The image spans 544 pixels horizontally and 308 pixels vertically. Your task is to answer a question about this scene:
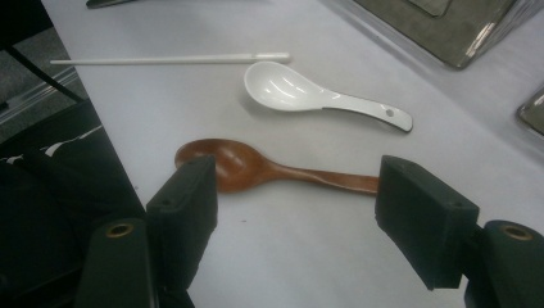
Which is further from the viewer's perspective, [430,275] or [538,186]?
[538,186]

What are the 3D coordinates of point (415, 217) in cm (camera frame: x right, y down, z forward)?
(4.0, 1.8, 7.8)

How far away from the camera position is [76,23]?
0.309m

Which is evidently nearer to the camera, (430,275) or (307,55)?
(430,275)

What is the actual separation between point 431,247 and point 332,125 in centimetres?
15.8

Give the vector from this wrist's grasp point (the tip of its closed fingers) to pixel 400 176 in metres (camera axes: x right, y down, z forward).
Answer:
(0.030, 0.000, -0.028)

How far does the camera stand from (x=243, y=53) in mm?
265

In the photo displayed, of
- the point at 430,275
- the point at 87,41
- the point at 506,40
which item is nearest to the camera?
the point at 430,275

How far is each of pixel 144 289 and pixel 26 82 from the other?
5.424ft

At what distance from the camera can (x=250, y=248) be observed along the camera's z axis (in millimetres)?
189

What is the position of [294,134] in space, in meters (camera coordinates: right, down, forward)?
(0.018, -0.016, 0.222)

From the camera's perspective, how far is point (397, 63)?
24.1 cm

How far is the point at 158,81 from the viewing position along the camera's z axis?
0.855 feet

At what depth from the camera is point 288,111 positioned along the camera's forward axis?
218mm

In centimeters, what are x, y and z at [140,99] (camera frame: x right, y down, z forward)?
(-12.0, -5.0, 25.4)

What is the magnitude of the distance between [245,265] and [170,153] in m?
0.107

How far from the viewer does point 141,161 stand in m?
0.226

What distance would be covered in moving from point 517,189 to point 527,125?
0.170ft

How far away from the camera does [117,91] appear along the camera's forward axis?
0.856 ft

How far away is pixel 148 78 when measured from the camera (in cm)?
26.4

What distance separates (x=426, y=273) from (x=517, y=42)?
0.265 meters

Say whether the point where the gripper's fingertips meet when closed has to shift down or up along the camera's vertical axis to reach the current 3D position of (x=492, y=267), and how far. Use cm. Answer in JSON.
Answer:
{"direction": "down", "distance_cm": 1.6}

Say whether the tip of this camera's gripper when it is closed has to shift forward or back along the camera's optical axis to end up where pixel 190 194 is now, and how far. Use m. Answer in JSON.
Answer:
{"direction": "back", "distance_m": 0.038}

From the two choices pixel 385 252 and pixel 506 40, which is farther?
pixel 506 40

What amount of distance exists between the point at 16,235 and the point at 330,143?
25.9 cm

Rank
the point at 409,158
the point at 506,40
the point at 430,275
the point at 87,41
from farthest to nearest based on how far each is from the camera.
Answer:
the point at 87,41 → the point at 506,40 → the point at 409,158 → the point at 430,275

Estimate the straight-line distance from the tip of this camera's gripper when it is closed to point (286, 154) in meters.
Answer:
0.103
